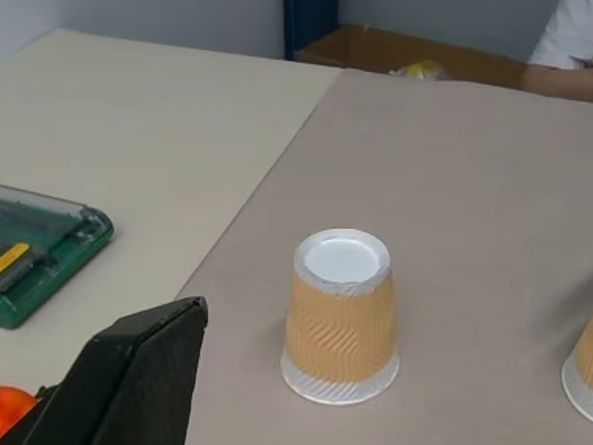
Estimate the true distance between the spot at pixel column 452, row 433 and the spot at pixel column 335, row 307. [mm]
99 mm.
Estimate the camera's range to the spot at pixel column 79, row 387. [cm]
7.0 cm.
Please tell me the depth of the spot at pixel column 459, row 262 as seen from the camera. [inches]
18.2 in.
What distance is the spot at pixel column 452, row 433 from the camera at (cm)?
33.7 cm.
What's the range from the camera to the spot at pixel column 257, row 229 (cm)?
50.3 cm.
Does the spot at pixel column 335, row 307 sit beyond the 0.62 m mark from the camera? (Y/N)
N.
